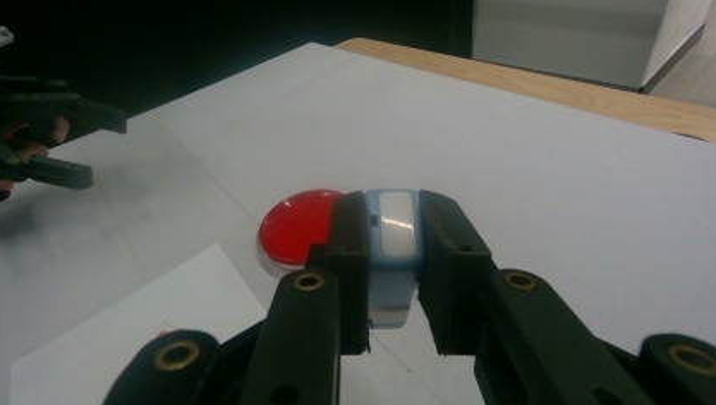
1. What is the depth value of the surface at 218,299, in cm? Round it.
25 centimeters
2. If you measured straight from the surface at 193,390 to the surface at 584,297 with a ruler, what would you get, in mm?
224 millimeters
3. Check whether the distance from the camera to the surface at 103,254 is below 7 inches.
nope
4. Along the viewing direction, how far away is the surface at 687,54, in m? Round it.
1.66 meters
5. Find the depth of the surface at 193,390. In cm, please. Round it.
5 centimeters
